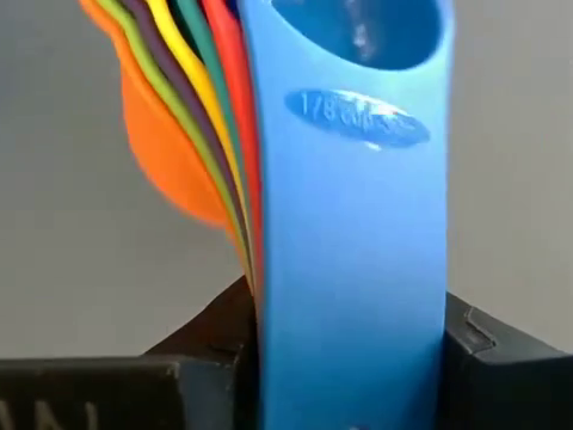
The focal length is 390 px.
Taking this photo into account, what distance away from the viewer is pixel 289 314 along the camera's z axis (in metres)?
0.061

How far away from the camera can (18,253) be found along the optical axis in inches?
7.54

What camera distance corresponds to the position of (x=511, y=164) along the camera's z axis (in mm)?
183

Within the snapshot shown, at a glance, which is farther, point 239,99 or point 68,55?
point 68,55

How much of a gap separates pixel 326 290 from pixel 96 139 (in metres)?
0.169

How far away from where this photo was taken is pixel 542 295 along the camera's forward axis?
0.181m

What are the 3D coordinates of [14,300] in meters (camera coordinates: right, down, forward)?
(-0.131, 0.041, 0.191)

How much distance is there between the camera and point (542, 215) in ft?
0.597

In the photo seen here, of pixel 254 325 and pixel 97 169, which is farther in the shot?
pixel 97 169

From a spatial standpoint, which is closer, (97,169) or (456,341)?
(456,341)

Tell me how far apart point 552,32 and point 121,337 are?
0.839 ft

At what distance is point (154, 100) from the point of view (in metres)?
0.077

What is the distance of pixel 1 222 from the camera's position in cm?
19.2

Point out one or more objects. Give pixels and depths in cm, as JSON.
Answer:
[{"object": "blue cup", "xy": [352, 179], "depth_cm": 6.3}]

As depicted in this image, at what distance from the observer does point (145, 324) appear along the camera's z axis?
18.8 cm

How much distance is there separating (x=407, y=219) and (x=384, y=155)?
0.037ft

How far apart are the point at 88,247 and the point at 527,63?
0.230 m

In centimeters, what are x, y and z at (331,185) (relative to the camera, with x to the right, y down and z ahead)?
(0.7, -0.5, 6.2)
